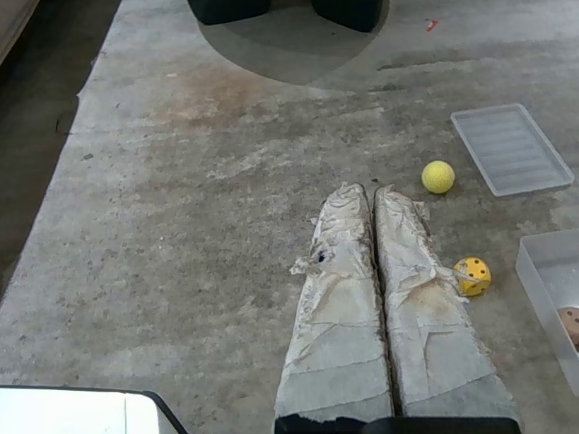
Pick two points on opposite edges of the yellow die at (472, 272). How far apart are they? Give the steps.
Actual size ~ 6.8 cm
Edges: (468, 256), (478, 295)
Size in the image = sqrt((478 - 468)**2 + (295 - 256)**2) = 40 px
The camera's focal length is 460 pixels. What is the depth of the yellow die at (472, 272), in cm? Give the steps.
Depth = focal length * actual size / size in the image = 460 * 6.8 / 40 = 78.2 cm
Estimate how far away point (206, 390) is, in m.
0.728
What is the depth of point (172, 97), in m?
1.204
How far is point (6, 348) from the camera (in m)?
0.787
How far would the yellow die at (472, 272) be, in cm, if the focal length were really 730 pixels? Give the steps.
Depth = focal length * actual size / size in the image = 730 * 6.8 / 40 = 124.1 cm
